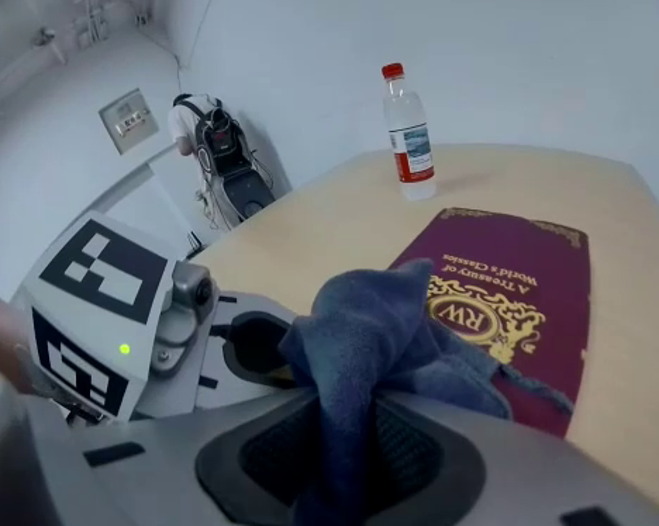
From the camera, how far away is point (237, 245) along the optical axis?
1.740 feet

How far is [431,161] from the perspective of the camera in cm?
32.7

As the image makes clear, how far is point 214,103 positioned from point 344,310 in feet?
5.854

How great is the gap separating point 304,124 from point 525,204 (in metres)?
1.195

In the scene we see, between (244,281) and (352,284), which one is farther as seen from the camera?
(244,281)

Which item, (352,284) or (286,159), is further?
(286,159)

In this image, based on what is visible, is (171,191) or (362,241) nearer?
(362,241)

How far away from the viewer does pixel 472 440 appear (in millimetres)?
42

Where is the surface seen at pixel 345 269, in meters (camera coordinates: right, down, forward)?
(0.022, 0.008, 0.286)

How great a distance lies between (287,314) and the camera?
0.564ft

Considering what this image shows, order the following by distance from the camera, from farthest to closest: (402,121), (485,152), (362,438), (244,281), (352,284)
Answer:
(485,152) → (244,281) → (402,121) → (352,284) → (362,438)

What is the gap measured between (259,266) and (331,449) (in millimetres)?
346

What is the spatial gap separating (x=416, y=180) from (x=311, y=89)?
967mm

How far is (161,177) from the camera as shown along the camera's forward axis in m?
1.854

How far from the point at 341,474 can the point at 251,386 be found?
0.068 meters

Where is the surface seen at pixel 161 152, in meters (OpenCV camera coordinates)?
(-1.754, -1.184, 1.789)

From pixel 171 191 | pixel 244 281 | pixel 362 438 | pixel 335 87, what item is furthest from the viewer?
pixel 171 191

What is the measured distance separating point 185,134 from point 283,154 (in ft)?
2.220

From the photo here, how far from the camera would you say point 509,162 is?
0.379 m

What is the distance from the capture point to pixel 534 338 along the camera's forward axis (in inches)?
3.52

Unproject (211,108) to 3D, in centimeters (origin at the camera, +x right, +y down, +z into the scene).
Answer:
(-79.1, -104.6, 117.7)

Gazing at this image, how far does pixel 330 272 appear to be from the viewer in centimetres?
29.5

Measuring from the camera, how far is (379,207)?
0.398 meters
